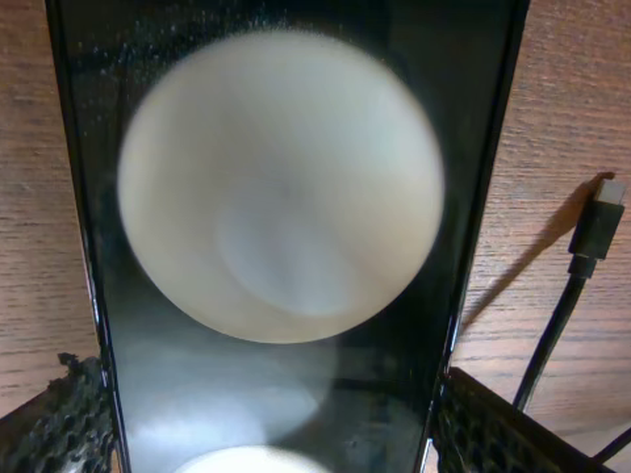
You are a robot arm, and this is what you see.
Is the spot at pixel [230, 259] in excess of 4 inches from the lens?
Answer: No.
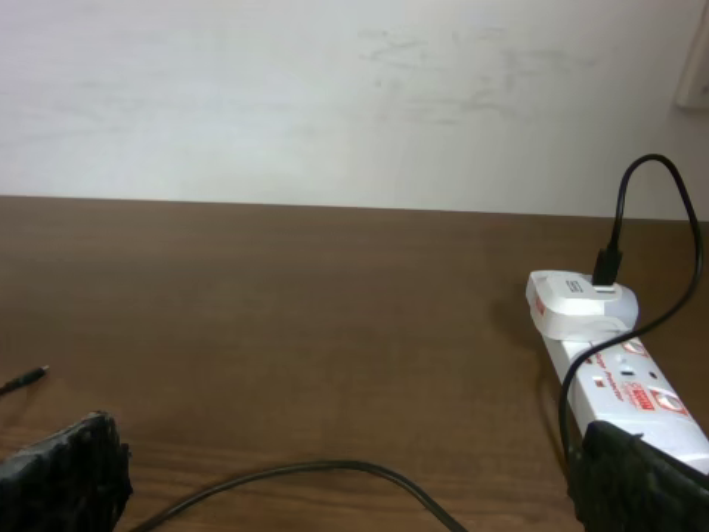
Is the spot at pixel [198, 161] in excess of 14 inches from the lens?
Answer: Yes.
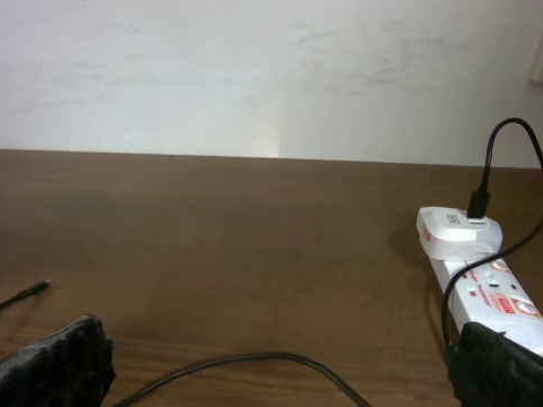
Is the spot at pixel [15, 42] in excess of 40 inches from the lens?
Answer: No.
